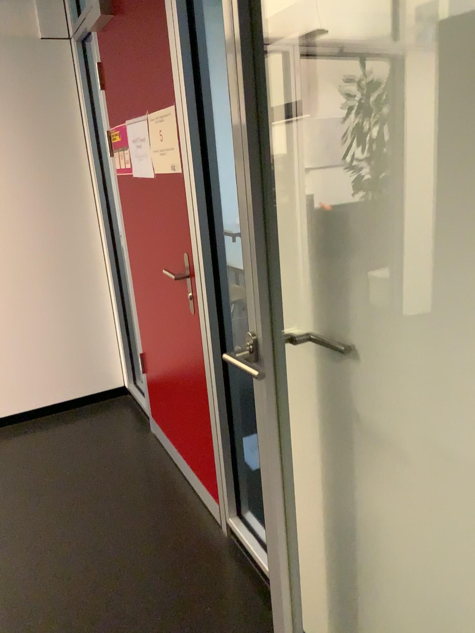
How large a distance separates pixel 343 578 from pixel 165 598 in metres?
0.79

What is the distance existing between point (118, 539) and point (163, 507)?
0.24 metres

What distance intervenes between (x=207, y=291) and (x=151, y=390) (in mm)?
999

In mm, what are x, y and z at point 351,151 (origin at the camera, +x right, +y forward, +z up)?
(210, 964, 291)

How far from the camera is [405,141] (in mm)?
839

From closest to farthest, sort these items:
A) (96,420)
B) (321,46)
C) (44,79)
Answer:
(321,46) → (44,79) → (96,420)

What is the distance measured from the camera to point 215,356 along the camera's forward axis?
5.97ft

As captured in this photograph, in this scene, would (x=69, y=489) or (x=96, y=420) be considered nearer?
(x=69, y=489)

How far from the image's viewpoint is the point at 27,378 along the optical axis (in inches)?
124

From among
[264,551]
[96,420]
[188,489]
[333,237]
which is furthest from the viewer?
[96,420]

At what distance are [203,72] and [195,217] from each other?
1.48 ft

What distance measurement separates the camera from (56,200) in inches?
119

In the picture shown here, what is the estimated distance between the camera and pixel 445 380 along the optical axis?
86 cm

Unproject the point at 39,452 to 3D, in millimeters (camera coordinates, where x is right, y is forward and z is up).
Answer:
(-1066, 2854, -775)

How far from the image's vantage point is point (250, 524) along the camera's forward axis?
196 cm

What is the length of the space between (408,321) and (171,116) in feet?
4.01

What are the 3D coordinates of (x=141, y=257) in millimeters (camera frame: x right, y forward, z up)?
(-438, 2416, 240)

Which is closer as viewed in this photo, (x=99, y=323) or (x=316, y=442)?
(x=316, y=442)

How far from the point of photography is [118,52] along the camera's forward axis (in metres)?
2.14

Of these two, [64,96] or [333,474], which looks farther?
[64,96]

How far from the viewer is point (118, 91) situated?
221 cm

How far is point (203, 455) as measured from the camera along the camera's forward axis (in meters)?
2.19

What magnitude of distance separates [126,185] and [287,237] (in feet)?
4.57
